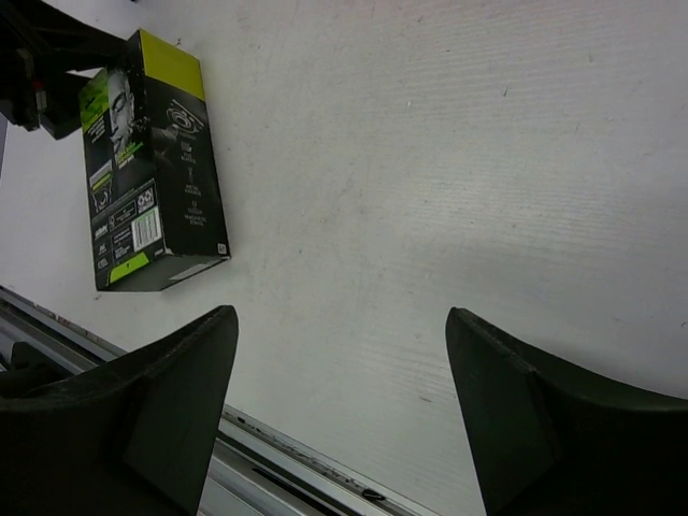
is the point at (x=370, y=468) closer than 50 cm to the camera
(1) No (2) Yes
(2) Yes
